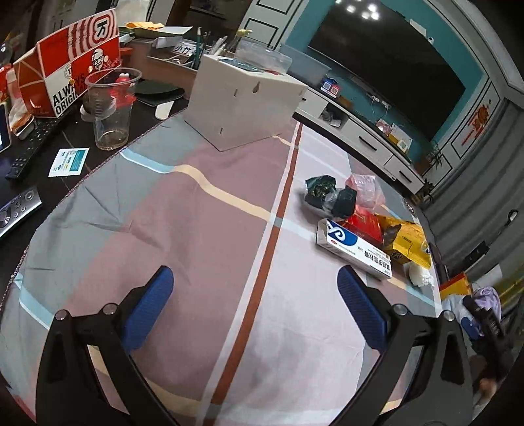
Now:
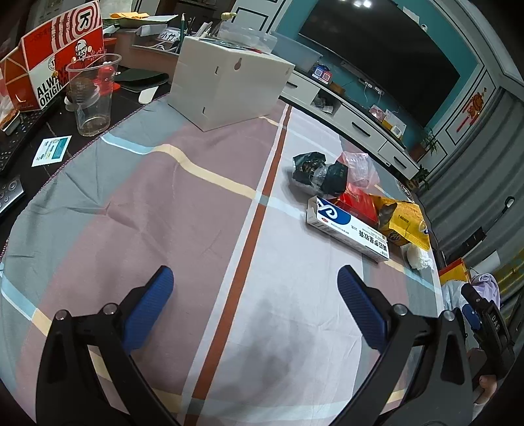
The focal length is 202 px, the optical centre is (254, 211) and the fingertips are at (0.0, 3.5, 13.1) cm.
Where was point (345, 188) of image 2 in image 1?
[353, 211]
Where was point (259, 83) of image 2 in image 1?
[274, 104]
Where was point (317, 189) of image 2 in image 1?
[328, 213]
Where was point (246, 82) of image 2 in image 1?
[263, 104]
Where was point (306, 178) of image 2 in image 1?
[317, 202]
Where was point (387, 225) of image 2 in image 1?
[391, 245]
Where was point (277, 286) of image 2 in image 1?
[288, 302]
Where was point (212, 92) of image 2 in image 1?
[230, 113]
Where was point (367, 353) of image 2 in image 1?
[369, 361]
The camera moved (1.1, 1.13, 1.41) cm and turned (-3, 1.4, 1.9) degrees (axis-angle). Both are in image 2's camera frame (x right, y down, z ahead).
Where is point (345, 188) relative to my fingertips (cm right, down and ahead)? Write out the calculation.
Same point in image 1: (353, 211)
Lens distortion: small
Without the rotation = (353, 211) rotated by (3, -1.4, -1.9) degrees = (347, 197)
Shift in y = 197 - 188 = 9 px, too small to triangulate
Depth by eye: about 22.8 cm
Right of the camera: about 11.0 cm
Down from the camera: about -2.8 cm
Offset = (right, down, depth) - fingertips = (11.0, -2.8, 22.8) - (0.0, 3.5, 13.1) = (11.0, -6.3, 9.7) cm
Between the fingers? no
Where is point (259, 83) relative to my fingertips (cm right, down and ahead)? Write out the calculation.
Same point in image 1: (274, 104)
Lens distortion: too large to triangulate
Depth by eye: about 25.8 cm
Right of the camera: about 0.7 cm
Down from the camera: about -19.2 cm
Offset = (right, down, depth) - fingertips = (0.7, -19.2, 25.8) - (0.0, 3.5, 13.1) = (0.7, -22.7, 12.7) cm
Between the fingers? no
